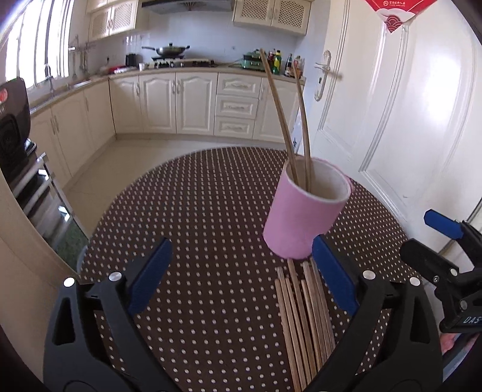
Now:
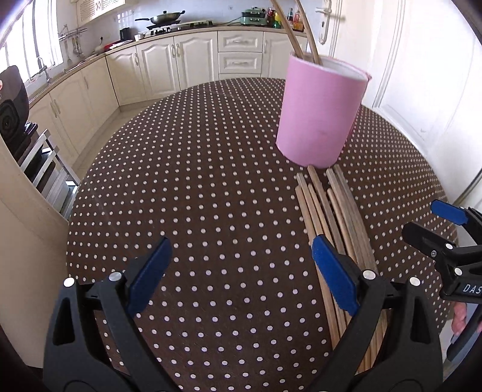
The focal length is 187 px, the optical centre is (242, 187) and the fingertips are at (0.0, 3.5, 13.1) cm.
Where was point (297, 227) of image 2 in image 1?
[273, 311]
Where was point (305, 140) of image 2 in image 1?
[288, 241]
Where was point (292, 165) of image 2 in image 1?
[274, 258]
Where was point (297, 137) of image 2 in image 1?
[281, 239]
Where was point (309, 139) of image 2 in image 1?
[291, 243]
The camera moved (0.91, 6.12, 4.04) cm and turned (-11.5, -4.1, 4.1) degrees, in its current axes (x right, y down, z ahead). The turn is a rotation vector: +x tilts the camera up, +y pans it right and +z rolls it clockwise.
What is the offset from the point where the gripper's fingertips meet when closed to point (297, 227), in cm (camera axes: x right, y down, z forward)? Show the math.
Same point in image 1: (273, 311)
Lens distortion: too large to triangulate
Depth by eye ≈ 14.3 cm
Right of the camera ≈ 4.4 cm
Down from the camera ≈ 3.2 cm
From the fingertips = (right, down, depth) − fingertips = (4.4, 3.2, 14.3) − (0.0, 3.5, 13.1) = (4.4, -0.3, 1.2) cm
Between the fingers? maybe
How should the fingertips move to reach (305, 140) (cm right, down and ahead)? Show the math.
Same point in image 1: (288, 241)
Lens distortion: too large to triangulate
Depth by eye ≈ 16.5 cm
Right of the camera ≈ 5.9 cm
Down from the camera ≈ -4.4 cm
From the fingertips = (right, down, depth) − fingertips = (5.9, -4.4, 16.5) − (0.0, 3.5, 13.1) = (5.9, -7.9, 3.4) cm
Between the fingers? no
